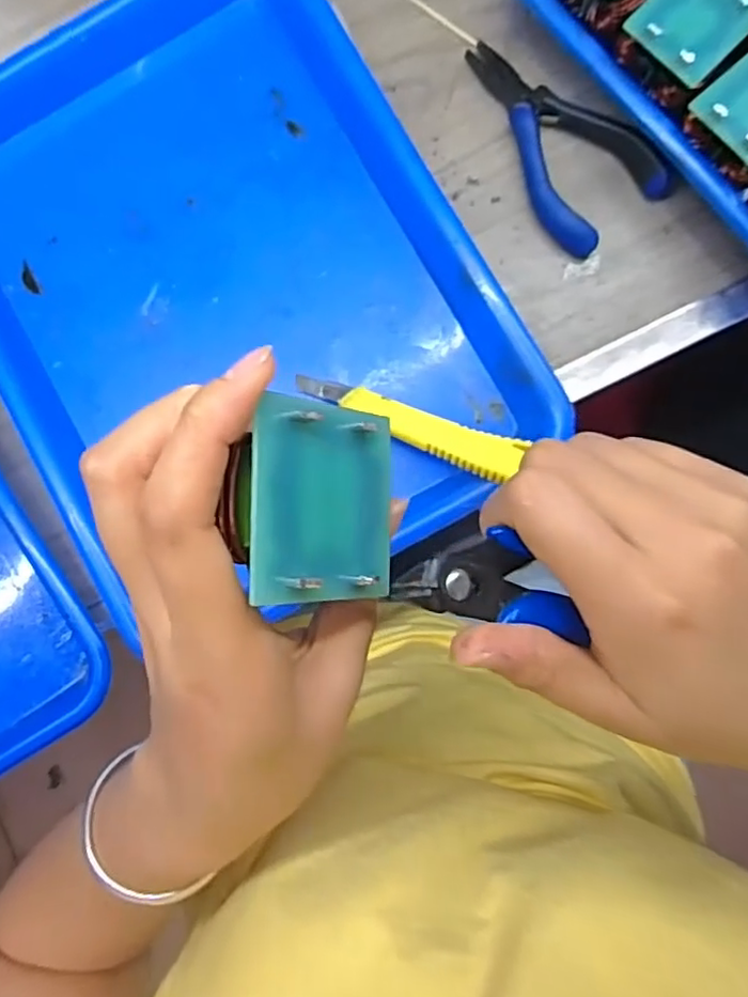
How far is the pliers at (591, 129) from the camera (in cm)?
34.6
